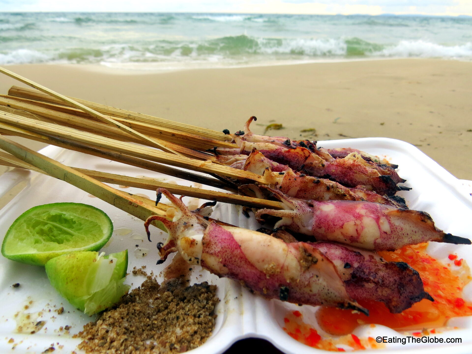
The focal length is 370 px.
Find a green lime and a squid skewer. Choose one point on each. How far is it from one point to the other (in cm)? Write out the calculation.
Green lime: pixel (89, 279), depth: about 15.6 cm
Squid skewer: pixel (289, 264), depth: about 14.5 cm
Offset in the image plane: about 8.3 cm
Depth offset = 15.6 - 14.5 = 1.1 cm
Straight-line distance = sqrt(offset in the image plane^2 + depth offset^2) = sqrt(8.3^2 + 1.1^2) = 8.4 cm
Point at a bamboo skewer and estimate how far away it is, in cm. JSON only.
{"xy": [123, 114], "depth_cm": 22.3}
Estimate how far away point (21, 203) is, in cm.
21.5
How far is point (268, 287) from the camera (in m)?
0.147
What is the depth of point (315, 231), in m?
0.168
